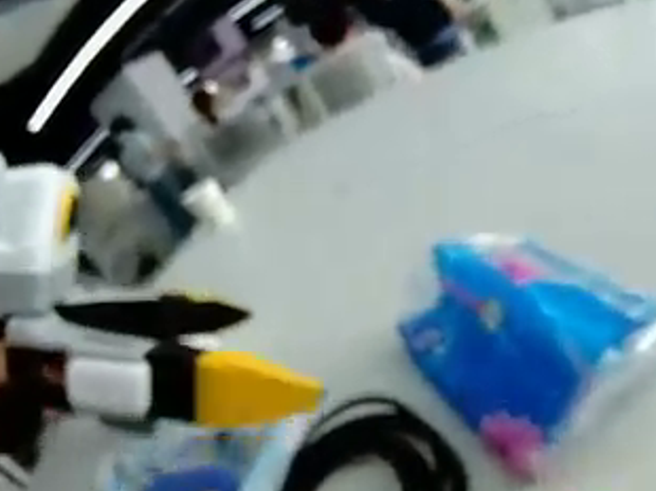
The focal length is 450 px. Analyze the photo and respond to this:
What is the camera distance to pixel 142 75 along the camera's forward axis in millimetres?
3960

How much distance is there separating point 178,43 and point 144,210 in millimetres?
1928

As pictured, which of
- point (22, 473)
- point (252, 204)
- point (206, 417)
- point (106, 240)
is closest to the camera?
point (206, 417)

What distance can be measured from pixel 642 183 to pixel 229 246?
582 millimetres

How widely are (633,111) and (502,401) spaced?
339mm

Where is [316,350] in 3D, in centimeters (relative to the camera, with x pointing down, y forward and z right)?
(7.6, 32.4, -0.9)

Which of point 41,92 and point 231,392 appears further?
point 41,92

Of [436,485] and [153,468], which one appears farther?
[153,468]

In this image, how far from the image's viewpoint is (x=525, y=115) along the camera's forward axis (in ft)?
1.546

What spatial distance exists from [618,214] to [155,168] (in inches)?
140.23

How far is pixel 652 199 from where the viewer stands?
24.0 centimetres

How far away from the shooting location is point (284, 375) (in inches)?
6.20

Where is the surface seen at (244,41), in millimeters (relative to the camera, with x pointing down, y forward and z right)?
(-1580, 3182, -665)

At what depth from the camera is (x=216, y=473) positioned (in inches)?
9.62

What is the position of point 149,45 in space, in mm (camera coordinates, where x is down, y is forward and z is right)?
(-2193, 4256, -1945)

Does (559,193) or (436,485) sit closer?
(436,485)

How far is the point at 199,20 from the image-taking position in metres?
4.295

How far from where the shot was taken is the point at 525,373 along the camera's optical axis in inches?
7.08

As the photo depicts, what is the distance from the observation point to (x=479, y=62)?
0.844m

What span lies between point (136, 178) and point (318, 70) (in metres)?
2.068

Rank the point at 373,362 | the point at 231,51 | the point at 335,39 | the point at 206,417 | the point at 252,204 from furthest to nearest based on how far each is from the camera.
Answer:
the point at 231,51, the point at 335,39, the point at 252,204, the point at 373,362, the point at 206,417

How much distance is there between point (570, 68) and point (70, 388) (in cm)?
65.4

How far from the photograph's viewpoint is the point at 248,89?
336.4 cm
